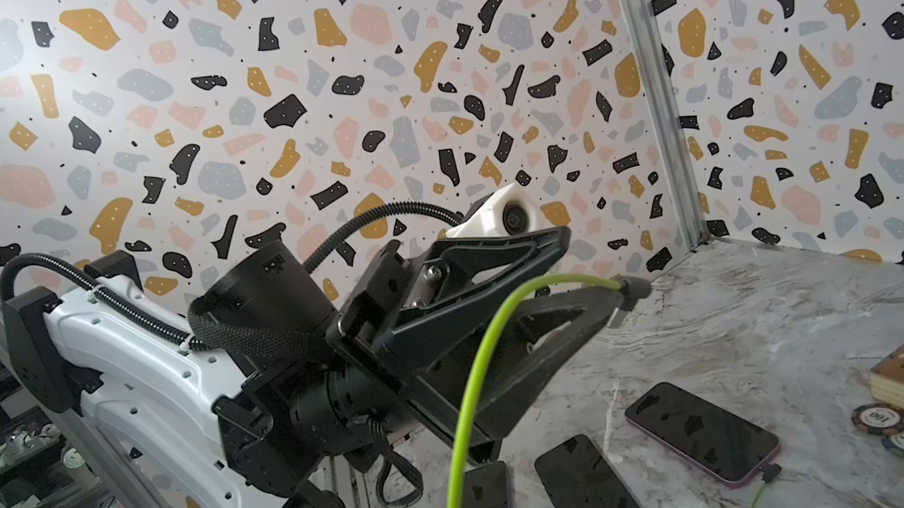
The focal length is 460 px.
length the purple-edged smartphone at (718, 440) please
13.8 cm
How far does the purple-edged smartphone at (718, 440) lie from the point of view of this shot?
46.4 cm
